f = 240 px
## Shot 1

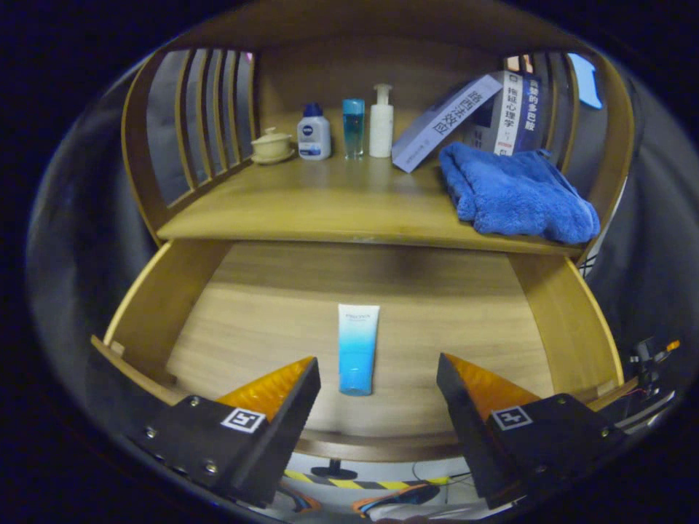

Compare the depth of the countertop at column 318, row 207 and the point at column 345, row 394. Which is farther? The countertop at column 318, row 207
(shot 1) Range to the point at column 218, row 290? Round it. 13 inches
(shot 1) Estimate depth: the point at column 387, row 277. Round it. 13 inches
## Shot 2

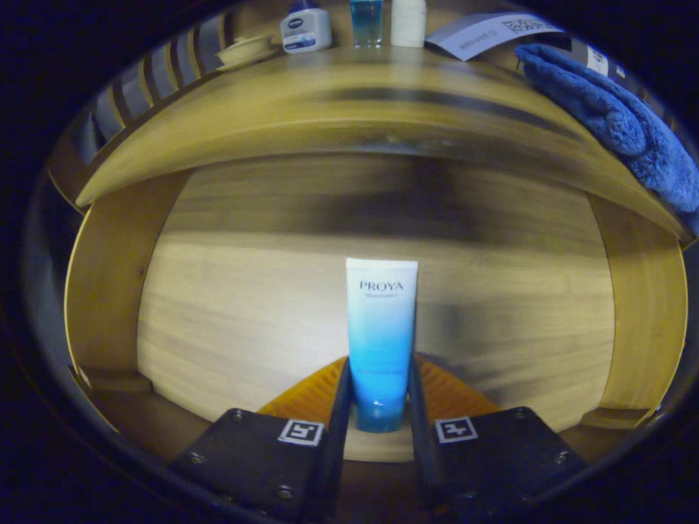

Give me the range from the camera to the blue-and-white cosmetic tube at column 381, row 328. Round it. 4 inches
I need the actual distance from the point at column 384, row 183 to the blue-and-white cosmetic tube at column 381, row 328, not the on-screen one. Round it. 6 inches
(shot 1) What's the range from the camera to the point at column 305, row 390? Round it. 4 inches
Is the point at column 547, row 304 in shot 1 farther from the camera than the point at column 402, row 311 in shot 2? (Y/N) Y
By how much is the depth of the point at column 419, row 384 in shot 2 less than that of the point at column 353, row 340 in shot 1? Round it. 6 inches
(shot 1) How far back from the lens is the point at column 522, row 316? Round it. 10 inches
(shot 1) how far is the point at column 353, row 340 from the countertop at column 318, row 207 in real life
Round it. 7 inches
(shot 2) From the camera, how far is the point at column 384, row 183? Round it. 8 inches
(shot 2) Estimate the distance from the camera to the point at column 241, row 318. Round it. 6 inches
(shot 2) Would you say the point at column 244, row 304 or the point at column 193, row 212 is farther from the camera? The point at column 193, row 212
